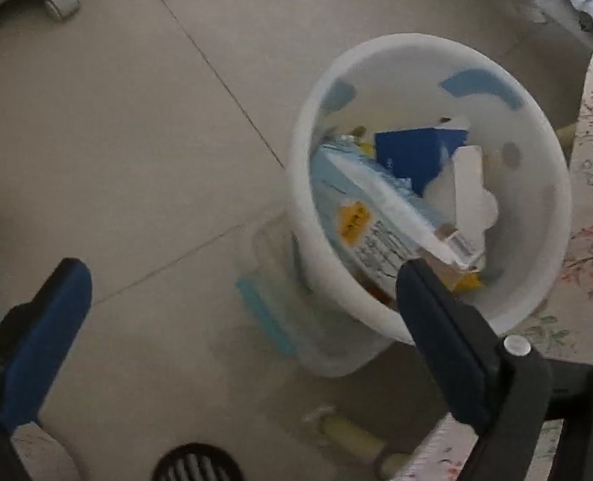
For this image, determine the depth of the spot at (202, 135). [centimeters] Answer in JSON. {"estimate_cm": 52.0}
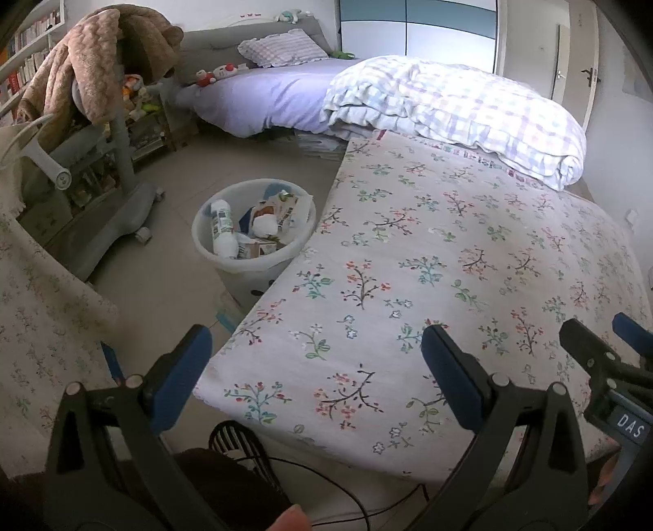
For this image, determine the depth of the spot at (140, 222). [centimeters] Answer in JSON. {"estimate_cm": 75.9}
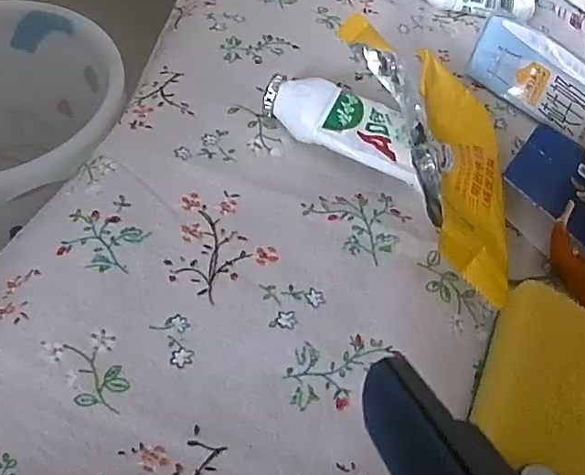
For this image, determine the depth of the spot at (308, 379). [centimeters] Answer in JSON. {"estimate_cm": 22.3}
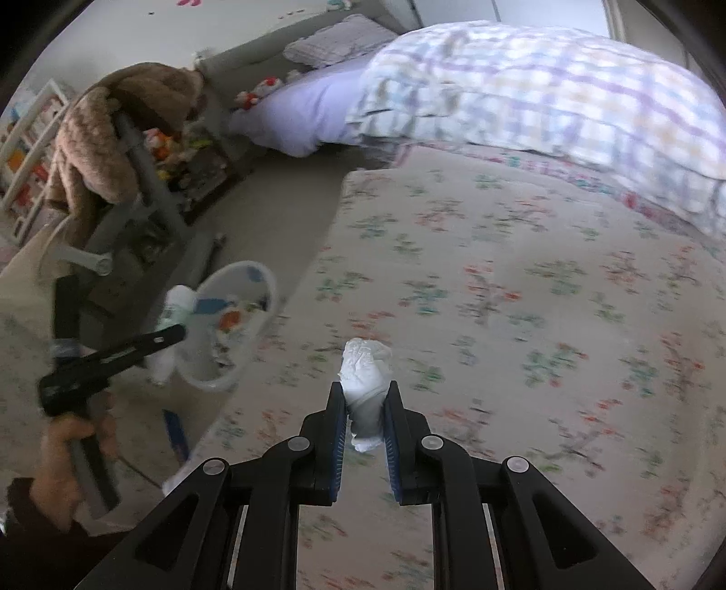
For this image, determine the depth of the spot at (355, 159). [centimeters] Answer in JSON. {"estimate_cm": 103.3}
